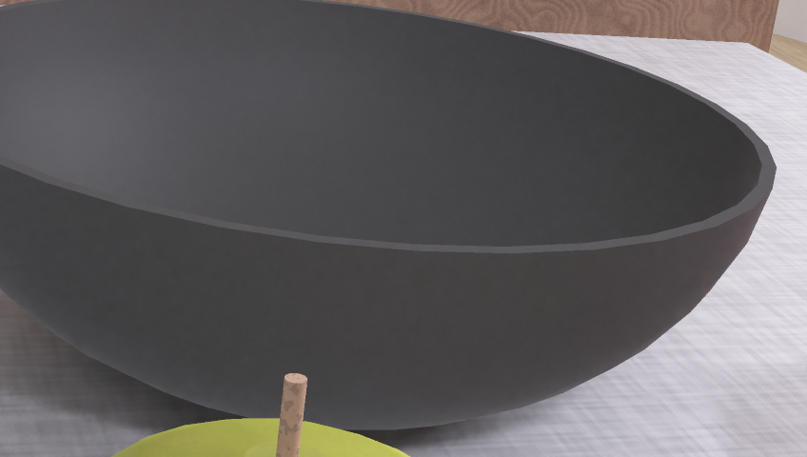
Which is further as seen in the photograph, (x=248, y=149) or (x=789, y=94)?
(x=789, y=94)

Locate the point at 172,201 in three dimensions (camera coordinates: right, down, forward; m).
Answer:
(-0.057, -0.007, 0.398)

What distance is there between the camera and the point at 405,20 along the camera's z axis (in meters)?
0.424

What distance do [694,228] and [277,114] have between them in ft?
0.532

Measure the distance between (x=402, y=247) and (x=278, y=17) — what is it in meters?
0.177

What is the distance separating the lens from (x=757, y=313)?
0.412 m

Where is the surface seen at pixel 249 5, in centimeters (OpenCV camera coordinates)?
(-4.0, -5.8, 41.9)

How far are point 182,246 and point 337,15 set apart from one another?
0.176 metres

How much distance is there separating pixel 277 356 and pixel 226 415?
5.5 centimetres

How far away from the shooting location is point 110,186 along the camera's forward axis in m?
0.389

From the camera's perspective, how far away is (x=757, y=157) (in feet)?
1.100

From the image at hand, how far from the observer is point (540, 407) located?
1.127 feet

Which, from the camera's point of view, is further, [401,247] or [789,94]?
[789,94]

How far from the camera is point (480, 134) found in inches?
16.42

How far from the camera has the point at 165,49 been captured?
16.14 inches

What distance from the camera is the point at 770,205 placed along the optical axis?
50.2 centimetres

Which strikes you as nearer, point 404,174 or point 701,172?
point 701,172
